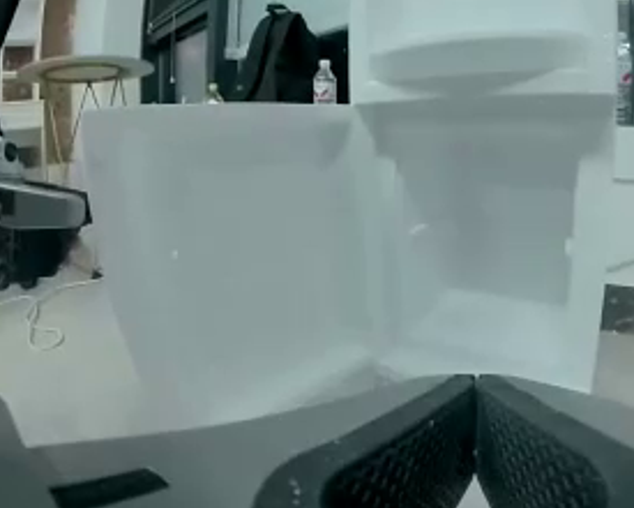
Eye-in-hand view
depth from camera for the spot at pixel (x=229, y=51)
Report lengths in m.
1.566 m.
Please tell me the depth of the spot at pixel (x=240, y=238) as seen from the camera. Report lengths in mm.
389 mm.
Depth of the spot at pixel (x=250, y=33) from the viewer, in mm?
1485 mm.
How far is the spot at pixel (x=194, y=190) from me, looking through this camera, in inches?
13.9 in.
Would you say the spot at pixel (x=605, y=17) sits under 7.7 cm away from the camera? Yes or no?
No.
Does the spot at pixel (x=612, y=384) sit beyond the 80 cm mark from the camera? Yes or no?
No.
